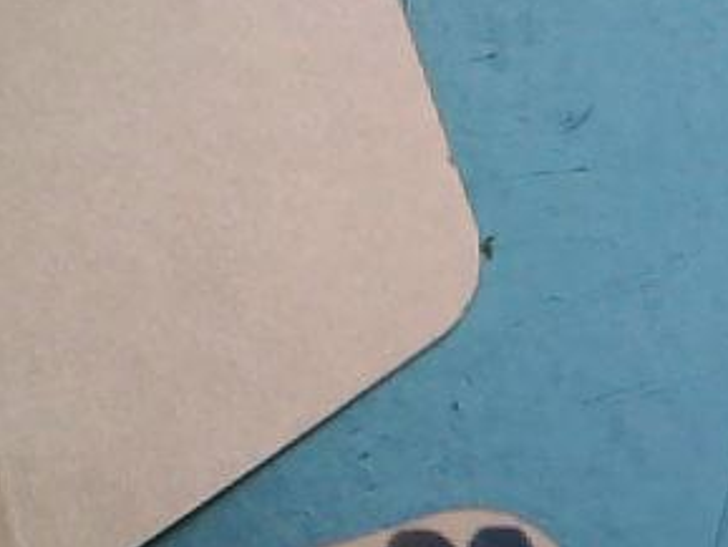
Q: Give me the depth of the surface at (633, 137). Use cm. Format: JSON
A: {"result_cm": 24.3}
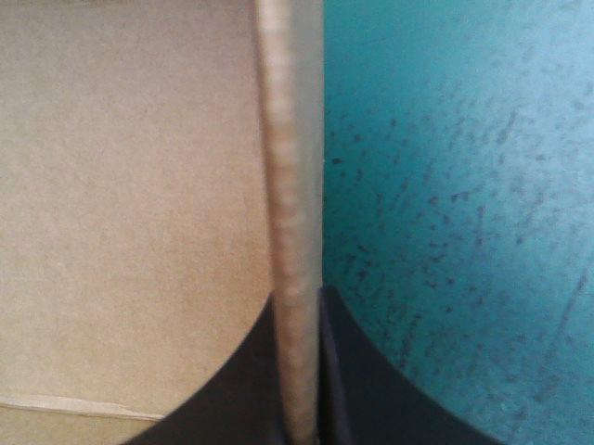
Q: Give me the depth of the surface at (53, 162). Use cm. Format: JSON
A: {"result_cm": 17.5}
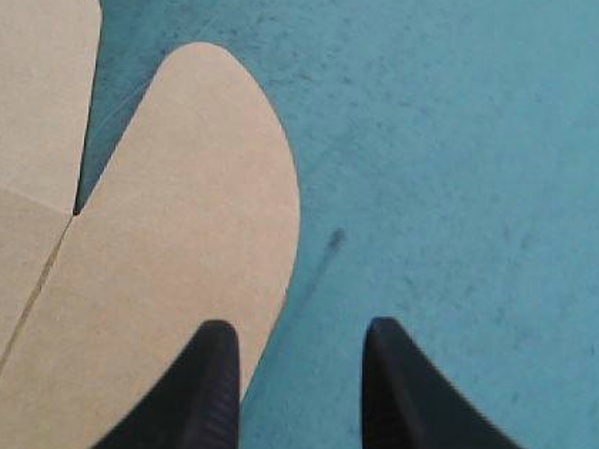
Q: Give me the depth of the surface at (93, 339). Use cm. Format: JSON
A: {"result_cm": 31.3}
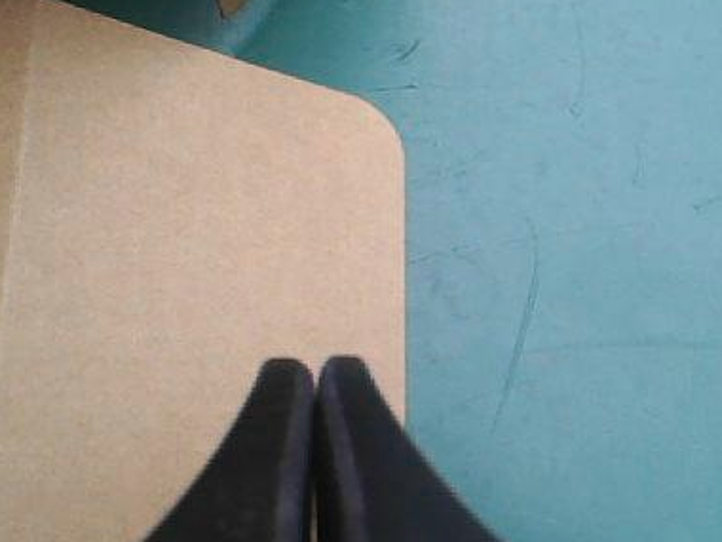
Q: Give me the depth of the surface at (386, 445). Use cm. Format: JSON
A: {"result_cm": 9.7}
